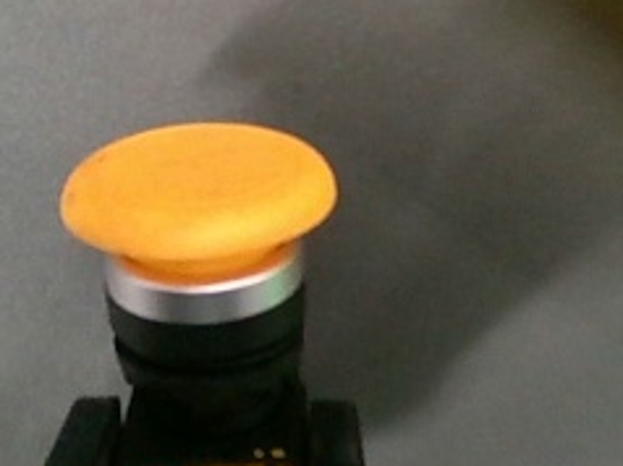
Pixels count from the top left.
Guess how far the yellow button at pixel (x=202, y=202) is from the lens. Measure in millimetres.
137
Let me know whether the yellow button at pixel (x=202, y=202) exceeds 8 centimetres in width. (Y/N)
N.
